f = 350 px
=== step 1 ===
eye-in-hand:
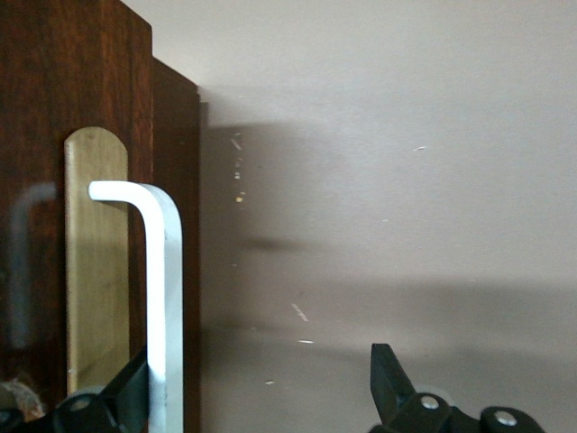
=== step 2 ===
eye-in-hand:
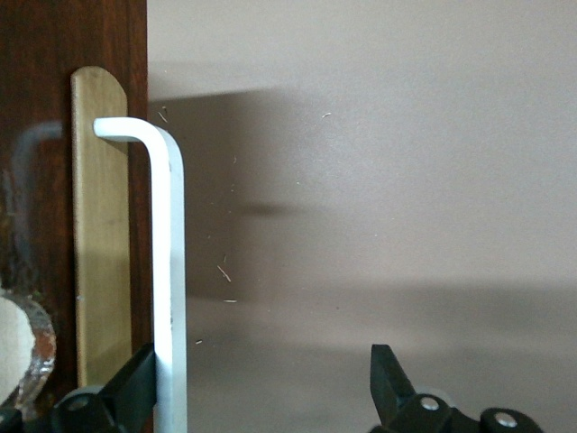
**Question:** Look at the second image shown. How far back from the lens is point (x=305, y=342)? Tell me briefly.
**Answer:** That's 27.5cm.

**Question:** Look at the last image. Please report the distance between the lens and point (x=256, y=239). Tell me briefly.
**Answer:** The camera is 28.1cm from point (x=256, y=239).

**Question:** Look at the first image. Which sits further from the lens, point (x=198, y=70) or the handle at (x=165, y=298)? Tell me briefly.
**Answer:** Point (x=198, y=70) lies farther out.

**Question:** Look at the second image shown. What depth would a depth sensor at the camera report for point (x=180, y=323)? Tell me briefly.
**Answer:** Approximately 13.8cm.

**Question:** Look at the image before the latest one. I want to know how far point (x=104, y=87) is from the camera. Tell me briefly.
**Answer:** About 14.7cm.

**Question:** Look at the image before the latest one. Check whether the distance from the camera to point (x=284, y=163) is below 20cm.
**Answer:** no

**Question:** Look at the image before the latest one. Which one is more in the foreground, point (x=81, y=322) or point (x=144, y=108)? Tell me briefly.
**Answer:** point (x=81, y=322)

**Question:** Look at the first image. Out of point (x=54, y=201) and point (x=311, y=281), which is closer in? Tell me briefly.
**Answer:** Looks like point (x=54, y=201).

